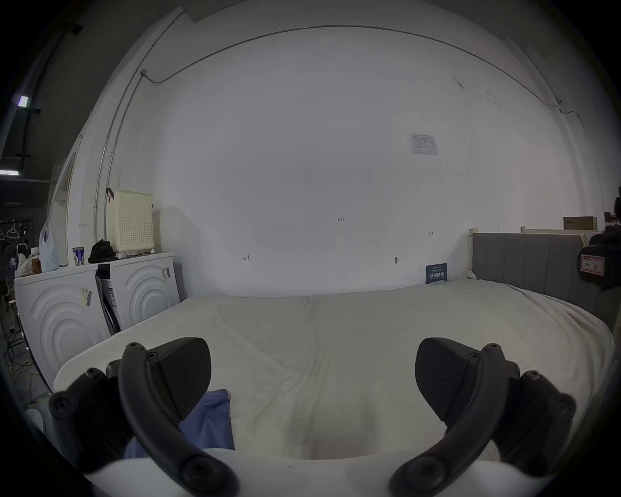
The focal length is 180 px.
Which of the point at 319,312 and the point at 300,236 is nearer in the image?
the point at 319,312

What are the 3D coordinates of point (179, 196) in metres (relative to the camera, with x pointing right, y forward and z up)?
(-1.082, 1.238, 0.437)

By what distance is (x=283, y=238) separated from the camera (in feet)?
3.823

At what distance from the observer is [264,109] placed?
1112 millimetres

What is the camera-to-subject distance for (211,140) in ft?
3.855

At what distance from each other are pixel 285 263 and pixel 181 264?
0.906 m

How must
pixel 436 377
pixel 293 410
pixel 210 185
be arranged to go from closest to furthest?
pixel 436 377 → pixel 293 410 → pixel 210 185

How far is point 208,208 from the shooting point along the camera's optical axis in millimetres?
1213

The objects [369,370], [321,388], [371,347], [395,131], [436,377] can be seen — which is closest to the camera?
[436,377]

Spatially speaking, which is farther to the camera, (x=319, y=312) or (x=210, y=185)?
(x=210, y=185)

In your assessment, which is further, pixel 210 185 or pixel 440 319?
pixel 210 185

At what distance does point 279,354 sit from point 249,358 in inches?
3.64

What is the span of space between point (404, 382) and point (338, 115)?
1.456 meters

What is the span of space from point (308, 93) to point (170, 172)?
1.332 metres

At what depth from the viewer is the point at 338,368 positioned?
0.424 m

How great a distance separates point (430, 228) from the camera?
1.062m

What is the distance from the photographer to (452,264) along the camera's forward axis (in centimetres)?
105.5

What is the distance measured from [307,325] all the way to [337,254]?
1.780 feet

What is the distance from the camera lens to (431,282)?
1.050 m

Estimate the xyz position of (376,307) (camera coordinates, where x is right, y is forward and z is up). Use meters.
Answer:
(0.309, 0.804, -0.275)

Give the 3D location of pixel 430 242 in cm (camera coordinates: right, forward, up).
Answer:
(80.3, 106.7, 4.6)

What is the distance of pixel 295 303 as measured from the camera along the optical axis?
3.175ft

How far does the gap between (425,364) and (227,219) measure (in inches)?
52.31
